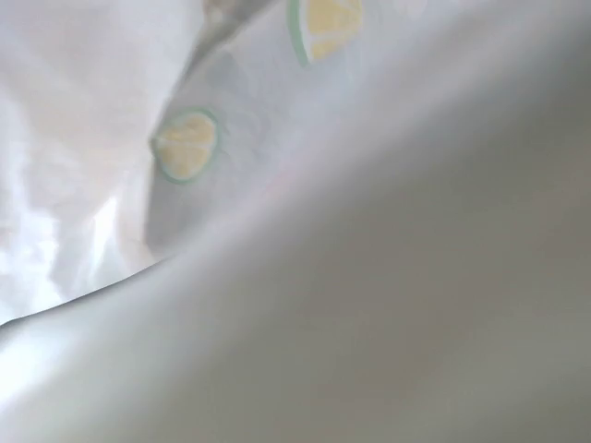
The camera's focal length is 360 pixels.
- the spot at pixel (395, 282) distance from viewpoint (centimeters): 22.0
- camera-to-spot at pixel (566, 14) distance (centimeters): 19.2
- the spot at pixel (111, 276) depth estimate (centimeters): 28.5
